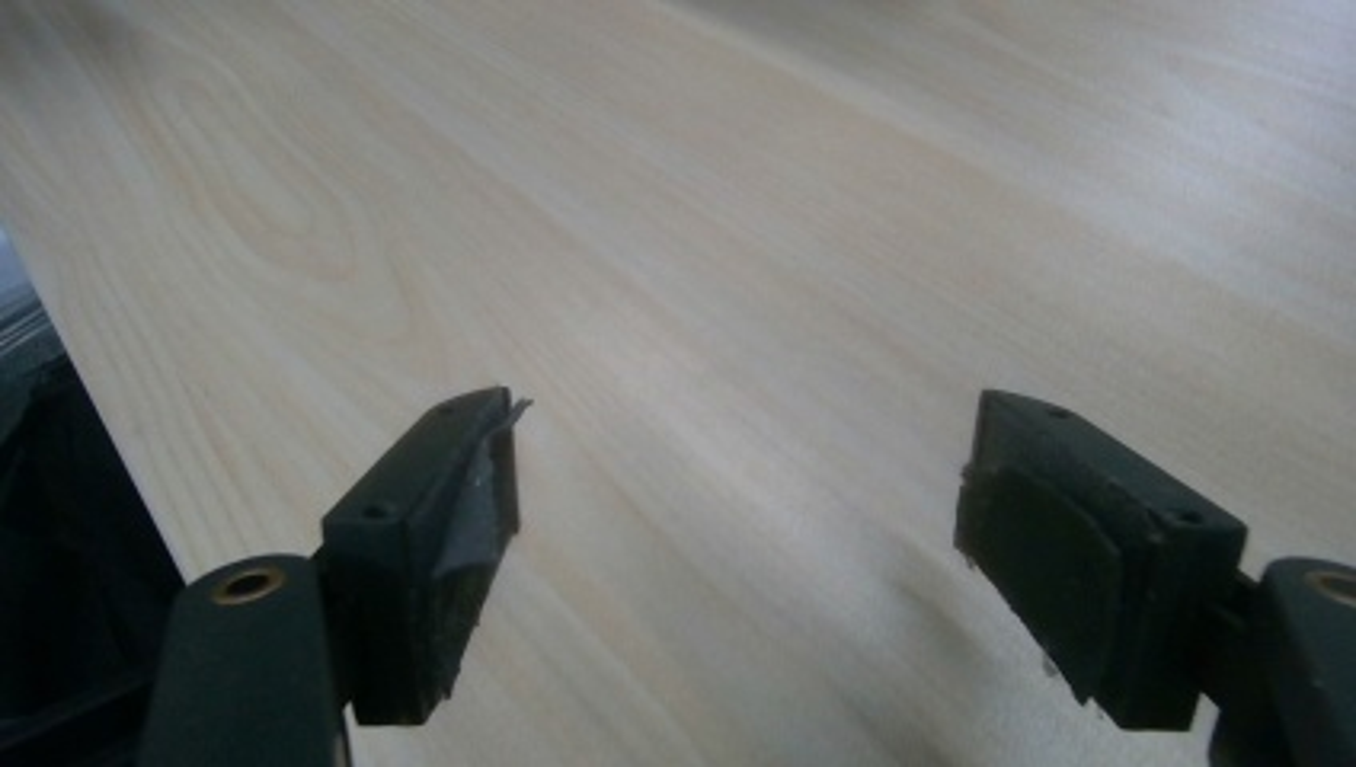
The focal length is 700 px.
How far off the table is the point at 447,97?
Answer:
about 0 cm
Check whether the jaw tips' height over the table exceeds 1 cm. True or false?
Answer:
true
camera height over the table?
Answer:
about 13 cm
